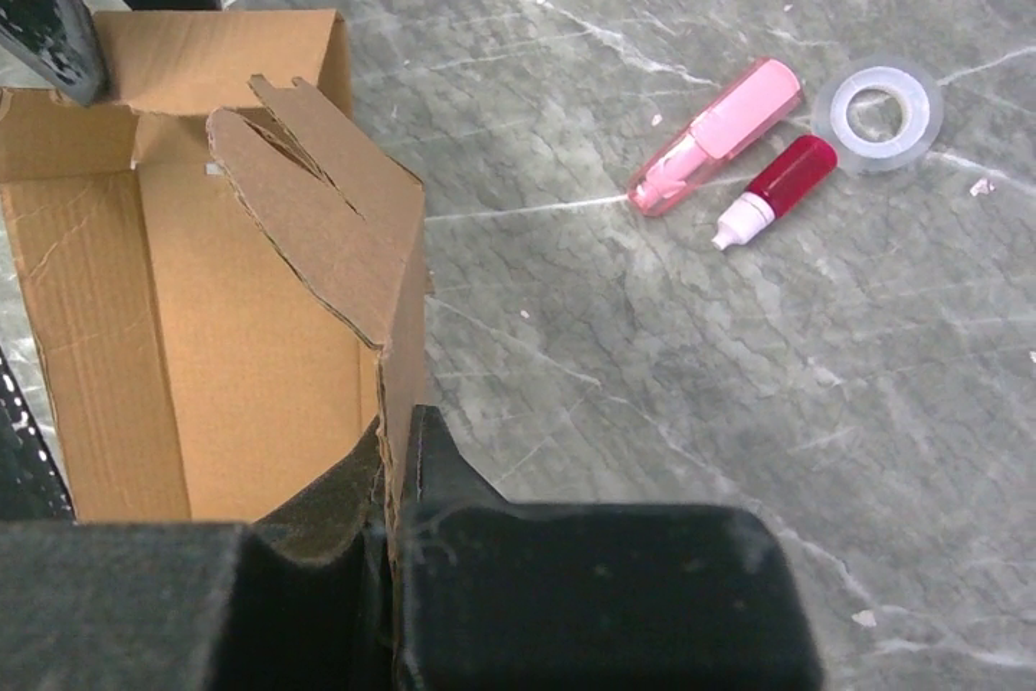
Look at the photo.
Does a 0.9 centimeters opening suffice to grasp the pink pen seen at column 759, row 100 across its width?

no

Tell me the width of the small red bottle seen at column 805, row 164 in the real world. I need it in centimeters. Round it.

roughly 2 centimeters

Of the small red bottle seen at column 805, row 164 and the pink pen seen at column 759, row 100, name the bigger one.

the pink pen

